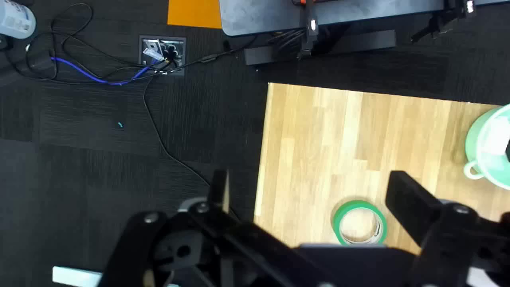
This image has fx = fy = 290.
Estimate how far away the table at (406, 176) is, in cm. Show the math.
Physical size ≈ 45.7 cm
Endpoints: (259, 162), (493, 185)
Size in the image = √((493 − 259)² + (185 − 162)²) = 235 px
Distance = focal length × physical size / size in the image = 290 × 45.7 / 235 = 56.4 cm
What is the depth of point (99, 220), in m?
1.485
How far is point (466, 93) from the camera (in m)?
1.263
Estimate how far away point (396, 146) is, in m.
0.576
